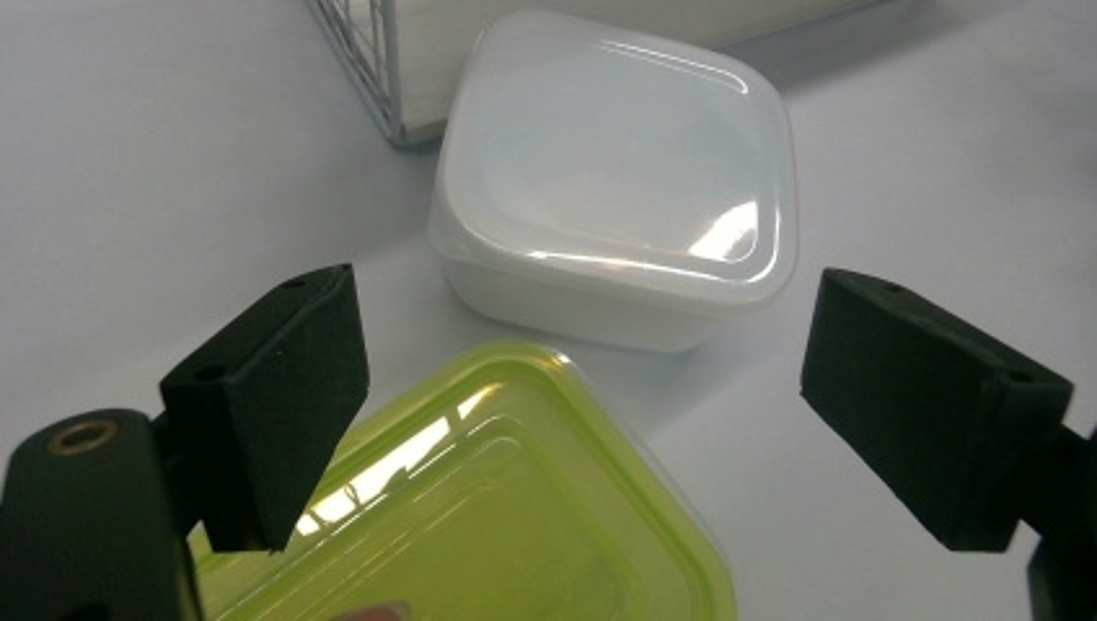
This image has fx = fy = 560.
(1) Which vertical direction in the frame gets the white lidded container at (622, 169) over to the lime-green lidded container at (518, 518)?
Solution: down
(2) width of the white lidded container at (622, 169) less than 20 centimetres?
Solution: yes
